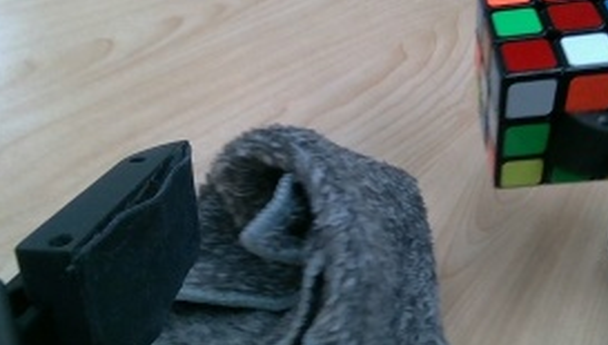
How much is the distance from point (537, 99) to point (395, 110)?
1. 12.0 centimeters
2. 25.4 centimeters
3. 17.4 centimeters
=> 3. 17.4 centimeters
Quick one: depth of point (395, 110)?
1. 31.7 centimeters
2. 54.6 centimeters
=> 1. 31.7 centimeters
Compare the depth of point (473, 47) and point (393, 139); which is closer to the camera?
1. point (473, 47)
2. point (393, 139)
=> 2. point (393, 139)
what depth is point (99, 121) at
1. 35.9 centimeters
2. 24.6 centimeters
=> 2. 24.6 centimeters
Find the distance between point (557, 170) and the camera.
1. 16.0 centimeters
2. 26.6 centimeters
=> 1. 16.0 centimeters
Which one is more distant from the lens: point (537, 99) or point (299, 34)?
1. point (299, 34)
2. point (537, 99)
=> 1. point (299, 34)
